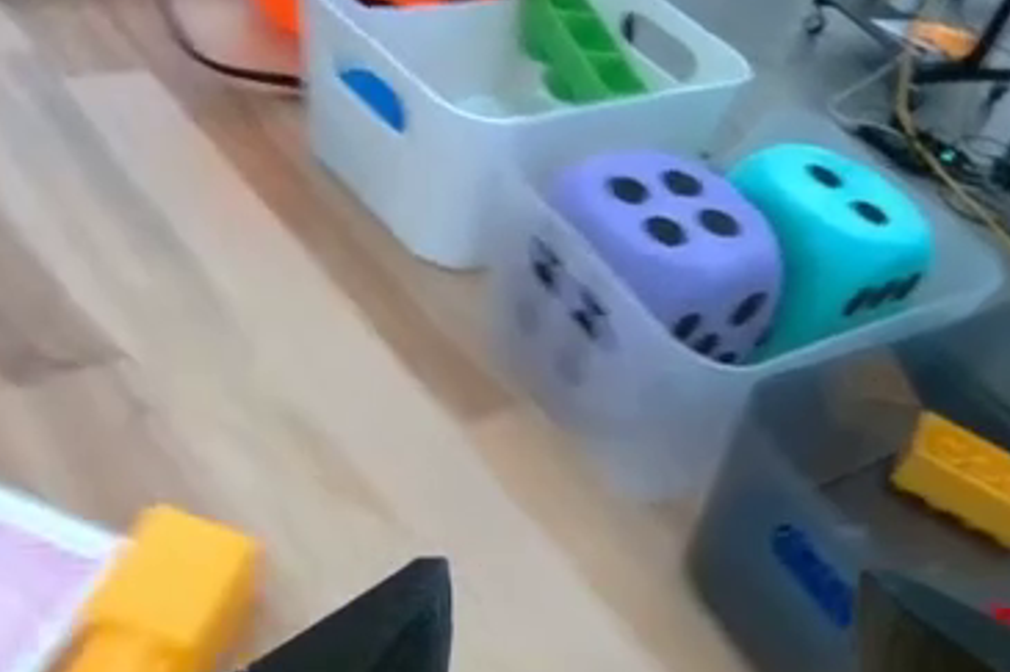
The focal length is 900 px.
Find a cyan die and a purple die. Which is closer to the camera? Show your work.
Cyan die: pixel (856, 236), depth ≈ 36.1 cm
Purple die: pixel (684, 239), depth ≈ 32.7 cm
Comparison: 32.7 < 36.1
Answer: purple die
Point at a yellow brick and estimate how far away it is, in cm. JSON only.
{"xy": [961, 471], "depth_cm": 37.9}
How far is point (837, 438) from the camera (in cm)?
37.6
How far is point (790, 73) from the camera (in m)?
2.997
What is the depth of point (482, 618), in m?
0.298
